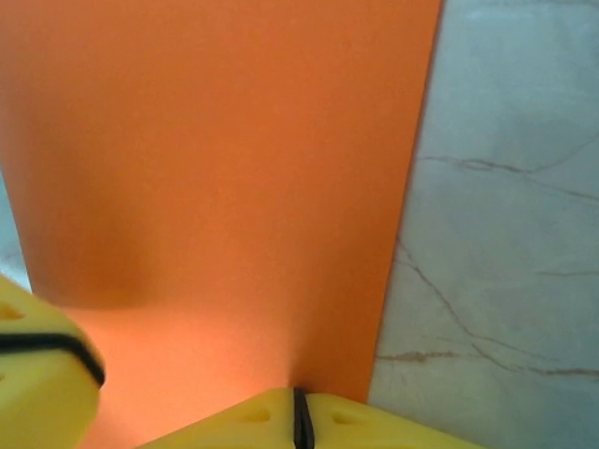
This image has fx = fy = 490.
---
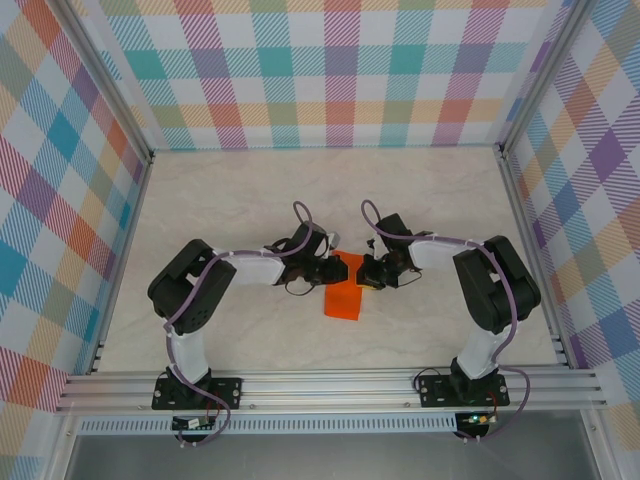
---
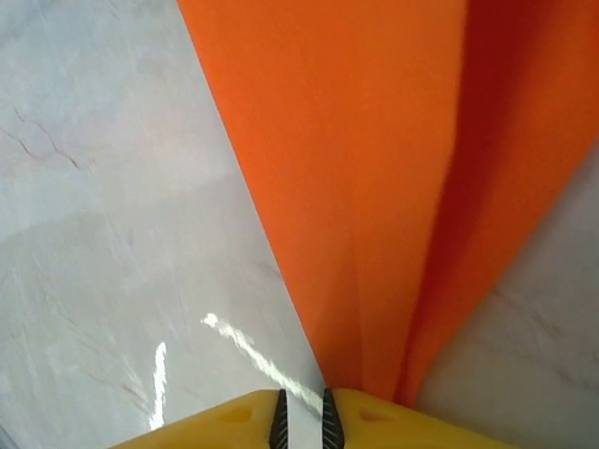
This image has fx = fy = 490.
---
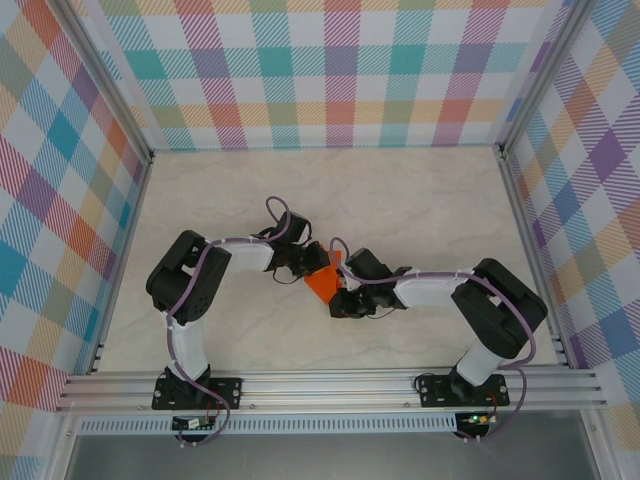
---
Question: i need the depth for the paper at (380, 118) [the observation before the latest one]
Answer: 7.4 cm

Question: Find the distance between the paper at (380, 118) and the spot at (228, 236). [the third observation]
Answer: 4.3 cm

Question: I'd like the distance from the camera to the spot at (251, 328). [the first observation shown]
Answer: 8.9 cm

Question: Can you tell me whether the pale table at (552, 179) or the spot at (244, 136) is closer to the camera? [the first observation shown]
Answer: the pale table at (552, 179)

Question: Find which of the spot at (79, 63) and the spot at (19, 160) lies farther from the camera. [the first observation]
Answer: the spot at (19, 160)

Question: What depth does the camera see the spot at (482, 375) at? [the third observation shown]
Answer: 7.4 cm

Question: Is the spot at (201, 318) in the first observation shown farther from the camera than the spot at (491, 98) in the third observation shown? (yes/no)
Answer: yes

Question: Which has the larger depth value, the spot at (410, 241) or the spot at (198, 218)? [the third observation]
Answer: the spot at (198, 218)

